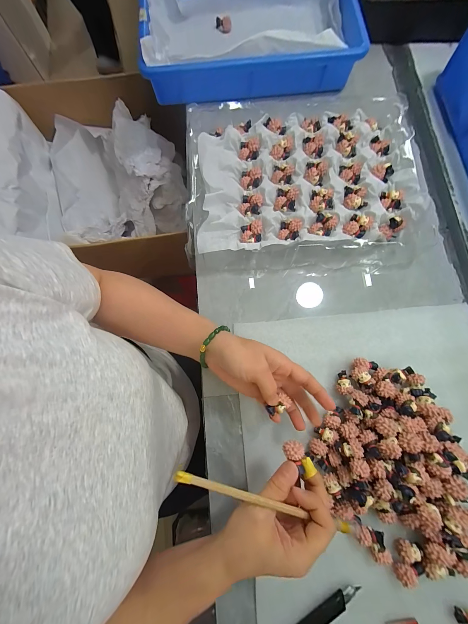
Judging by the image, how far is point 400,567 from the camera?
25.4 centimetres

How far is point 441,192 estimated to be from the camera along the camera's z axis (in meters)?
0.406

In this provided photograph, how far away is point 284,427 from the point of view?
0.987ft

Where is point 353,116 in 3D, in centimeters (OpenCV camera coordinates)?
(19.0, -30.9, 40.0)

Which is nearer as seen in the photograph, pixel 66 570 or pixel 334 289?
pixel 66 570

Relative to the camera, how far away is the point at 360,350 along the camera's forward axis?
33.2 cm

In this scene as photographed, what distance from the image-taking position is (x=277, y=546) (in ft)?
0.618

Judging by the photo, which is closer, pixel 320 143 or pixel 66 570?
pixel 66 570

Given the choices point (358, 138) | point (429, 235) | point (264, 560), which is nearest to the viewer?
point (264, 560)

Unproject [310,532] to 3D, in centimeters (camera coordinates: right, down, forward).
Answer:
(6.4, 18.8, 19.1)

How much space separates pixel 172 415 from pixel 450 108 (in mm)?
690

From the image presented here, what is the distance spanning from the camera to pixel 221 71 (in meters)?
0.404

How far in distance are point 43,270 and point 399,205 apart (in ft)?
1.469

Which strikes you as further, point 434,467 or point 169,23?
point 169,23

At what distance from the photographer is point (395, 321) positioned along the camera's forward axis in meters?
0.341

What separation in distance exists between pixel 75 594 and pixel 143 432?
0.350 ft

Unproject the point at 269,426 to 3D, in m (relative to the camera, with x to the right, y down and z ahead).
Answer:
(0.046, 0.154, 0.304)

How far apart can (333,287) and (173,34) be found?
0.609 meters

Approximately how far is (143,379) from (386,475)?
0.927 ft

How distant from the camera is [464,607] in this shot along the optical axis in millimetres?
248

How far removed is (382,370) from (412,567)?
0.717 feet

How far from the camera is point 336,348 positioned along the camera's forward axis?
0.333m

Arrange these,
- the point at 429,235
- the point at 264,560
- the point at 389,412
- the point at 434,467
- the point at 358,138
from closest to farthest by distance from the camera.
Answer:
the point at 264,560 < the point at 434,467 < the point at 389,412 < the point at 429,235 < the point at 358,138
